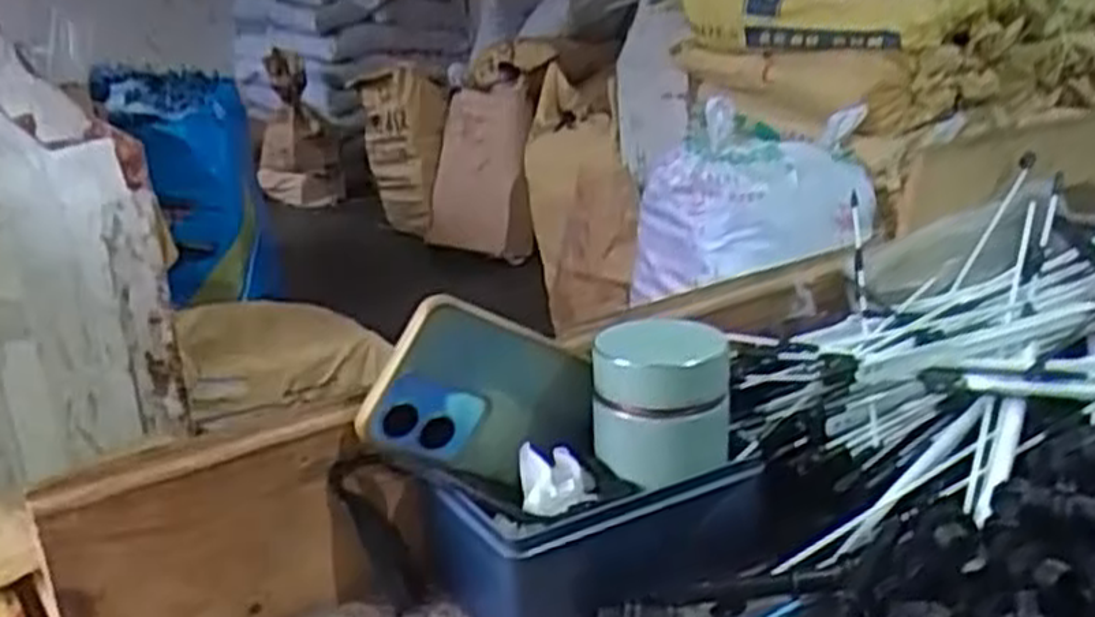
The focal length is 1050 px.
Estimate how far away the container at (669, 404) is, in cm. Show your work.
Opposite edges: (658, 317), (658, 489)
Actual size ≈ 8.2 cm
Size in pixels = 489 - 317 = 172 px
Distance = focal length * actual size / size in pixels = 1050 * 8.2 / 172 = 50.1 cm
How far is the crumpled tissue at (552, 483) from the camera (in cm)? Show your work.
Opposite edges: (519, 478), (593, 479)
Actual size ≈ 3.4 cm
Size in pixels = sqrt((593 - 519)^2 + (479 - 478)^2) = 74 px
Distance = focal length * actual size / size in pixels = 1050 * 3.4 / 74 = 48.2 cm
